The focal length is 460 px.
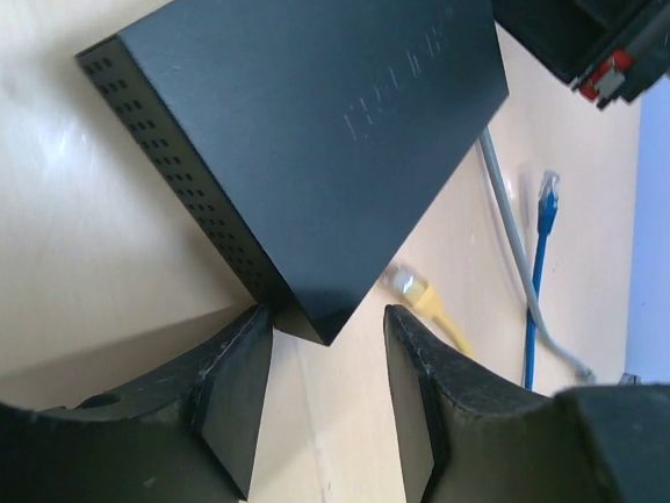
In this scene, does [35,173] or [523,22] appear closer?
[35,173]

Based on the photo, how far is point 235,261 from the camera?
0.14 m

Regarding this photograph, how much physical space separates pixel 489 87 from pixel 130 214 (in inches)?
6.25

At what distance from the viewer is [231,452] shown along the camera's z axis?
9.9 centimetres

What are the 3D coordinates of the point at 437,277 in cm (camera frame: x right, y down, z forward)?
(5.3, 1.3, 23.4)

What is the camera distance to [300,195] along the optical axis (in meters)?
0.13

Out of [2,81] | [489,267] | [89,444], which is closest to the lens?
[89,444]

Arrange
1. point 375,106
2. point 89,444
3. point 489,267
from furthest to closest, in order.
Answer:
point 489,267 → point 375,106 → point 89,444

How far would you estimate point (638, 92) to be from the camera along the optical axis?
0.547 feet

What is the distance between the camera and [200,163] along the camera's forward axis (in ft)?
0.35

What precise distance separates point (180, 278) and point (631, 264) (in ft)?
2.16

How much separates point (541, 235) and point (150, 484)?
316 millimetres

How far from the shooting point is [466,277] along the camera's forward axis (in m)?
0.26

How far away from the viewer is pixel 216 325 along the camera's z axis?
14.0cm

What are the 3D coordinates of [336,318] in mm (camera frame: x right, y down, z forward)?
(0, 21, 144)

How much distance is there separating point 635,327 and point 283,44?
28.93 inches

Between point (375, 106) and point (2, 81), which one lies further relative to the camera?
point (375, 106)

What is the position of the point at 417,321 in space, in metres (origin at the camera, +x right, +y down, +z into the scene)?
(0.022, 0.019, 0.122)

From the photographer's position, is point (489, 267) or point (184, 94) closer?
point (184, 94)

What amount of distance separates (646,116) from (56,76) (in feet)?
2.22

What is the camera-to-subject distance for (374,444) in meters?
0.21

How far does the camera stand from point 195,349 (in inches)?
4.05

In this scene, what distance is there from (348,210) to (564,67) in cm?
11.6
